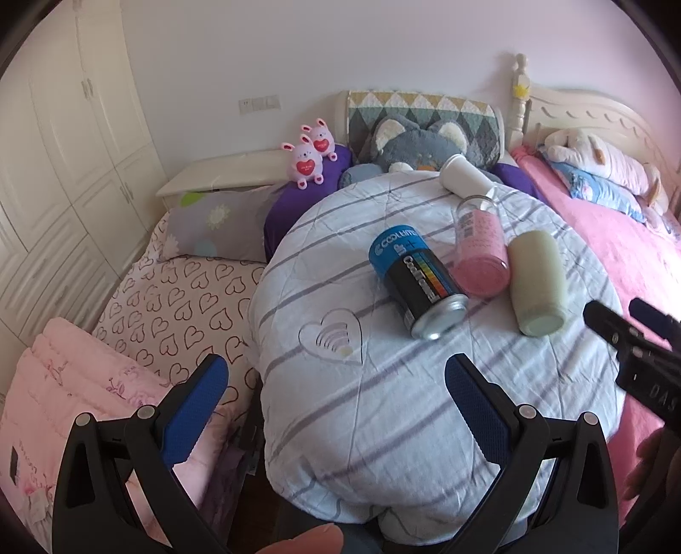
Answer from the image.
Check whether pixel (556, 323) lies at a greater depth than the patterned cushion seen at (421, 106).

No.

How far is it from the pale green cup seen at (537, 283) over to pixel (366, 115), in cm? A rough figure will do. Reply in plain English.

Looks like 99 centimeters.

Checking: how far is the pale green cup seen at (537, 283) from my camera right now, in cm? A rough figure will do. Reply in plain English.

Looks like 21 centimeters.

What is the depth value of the white paper cup seen at (466, 174), in cm? A rough figure will do. Reply in plain English.

Its depth is about 37 centimeters.

The grey plush toy seen at (417, 147) closer than 210 centimeters to the lens?

Yes.

Let me know the depth of pixel (478, 423). (Unit: cm) A rough figure will do. Reply in plain English.

Around 7 centimeters.

depth of pixel (230, 199)
(Unit: cm) A rough figure will do. Reply in plain English.

The camera is 102 centimeters from pixel (230, 199).

